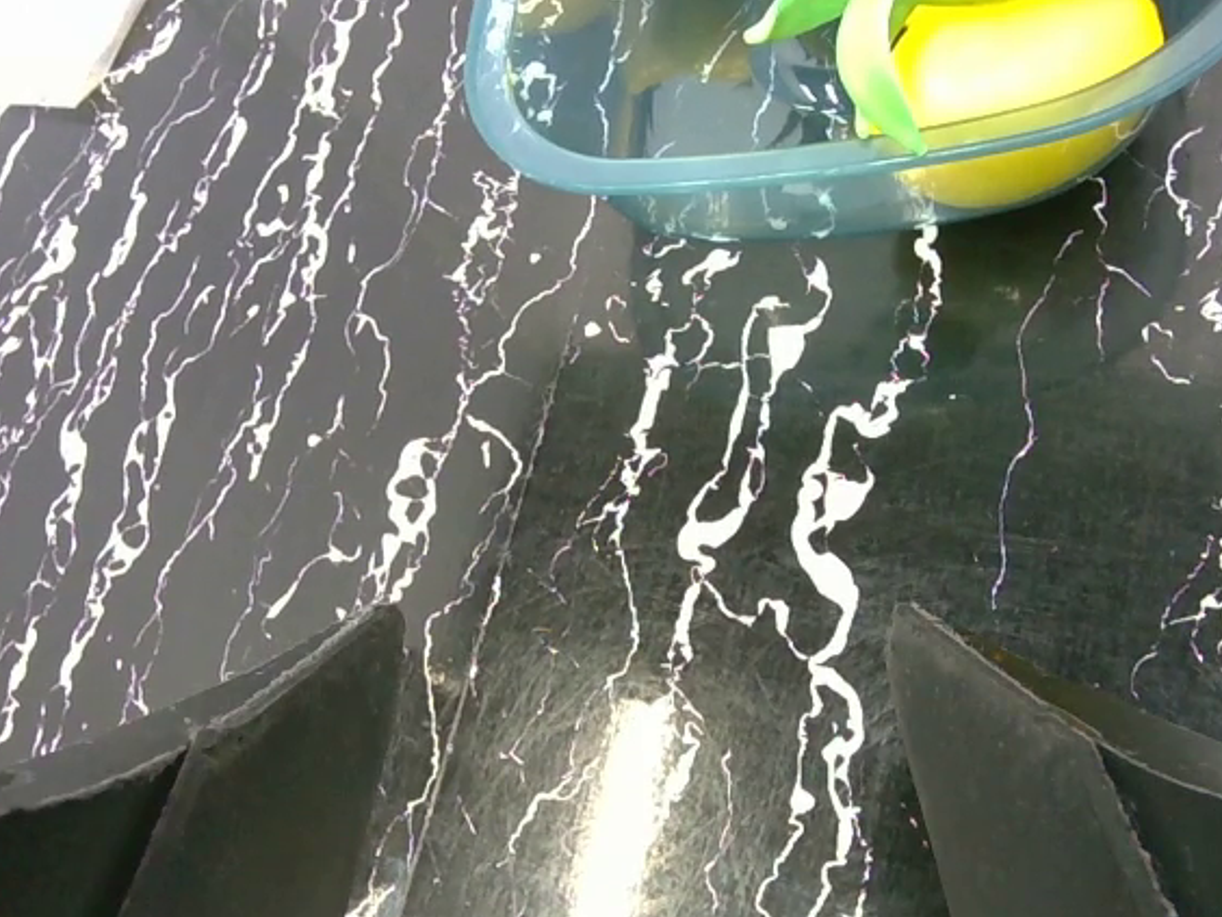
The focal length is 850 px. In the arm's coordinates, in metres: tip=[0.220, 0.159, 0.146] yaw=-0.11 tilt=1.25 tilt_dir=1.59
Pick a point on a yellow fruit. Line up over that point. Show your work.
Yellow fruit: pixel (969, 61)
Spot straight below the gripper: (803, 716)
Error right in the image ~ 0.074 m
Error up in the image ~ 0.164 m
Image right, in the arm's axes = (cos(yaw), sin(yaw)) = (cos(-0.11), sin(-0.11)) = (0.994, -0.110)
Image up, in the arm's axes = (-sin(yaw), cos(yaw)) = (0.110, 0.994)
Move = error right * image right + error up * image up = 0.074 * (0.994, -0.110) + 0.164 * (0.110, 0.994) = (0.092, 0.155) m
Goal = tip + move = (0.220, 0.159) + (0.092, 0.155) = (0.312, 0.314) m
Distance to move = sqrt(0.092**2 + 0.155**2) = 0.180 m
Lined up before moving (within 0.02 m)? 0.180 >= 0.02, so no
